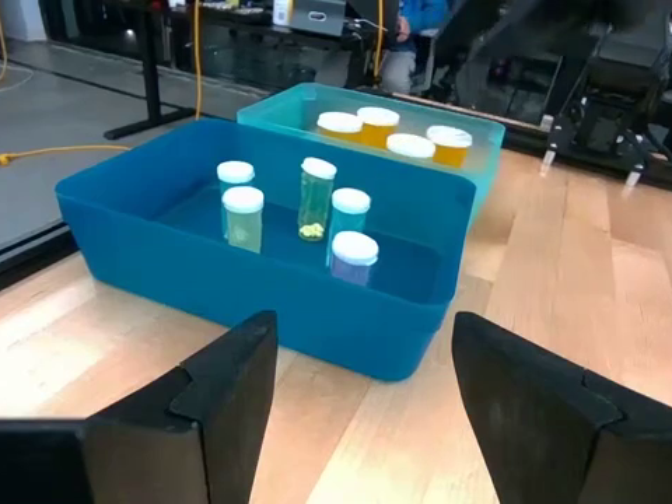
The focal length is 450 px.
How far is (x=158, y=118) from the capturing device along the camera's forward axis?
88.40 inches

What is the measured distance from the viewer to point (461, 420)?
250 mm

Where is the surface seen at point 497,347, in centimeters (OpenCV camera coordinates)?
(3.0, 1.8, 8.3)

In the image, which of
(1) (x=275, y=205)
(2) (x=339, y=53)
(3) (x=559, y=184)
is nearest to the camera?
(1) (x=275, y=205)

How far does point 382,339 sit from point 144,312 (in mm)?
160

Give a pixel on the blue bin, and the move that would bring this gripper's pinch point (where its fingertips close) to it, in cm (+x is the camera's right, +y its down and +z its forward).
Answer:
(153,266), offset (-12.3, -1.1, 17.4)

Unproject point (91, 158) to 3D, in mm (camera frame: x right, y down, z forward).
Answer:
(-1106, -421, 2015)

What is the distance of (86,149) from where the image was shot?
2.076 meters

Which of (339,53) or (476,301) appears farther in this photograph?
(339,53)

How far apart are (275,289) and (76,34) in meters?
3.733

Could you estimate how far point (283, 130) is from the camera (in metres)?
0.416

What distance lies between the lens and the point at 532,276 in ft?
1.258

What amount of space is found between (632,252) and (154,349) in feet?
1.425

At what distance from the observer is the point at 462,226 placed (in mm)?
359

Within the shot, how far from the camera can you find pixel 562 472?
6.4 centimetres

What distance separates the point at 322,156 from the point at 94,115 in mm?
2477

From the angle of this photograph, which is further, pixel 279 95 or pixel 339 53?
pixel 339 53

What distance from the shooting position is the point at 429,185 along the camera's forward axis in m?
0.379

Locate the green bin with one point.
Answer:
(486,160)
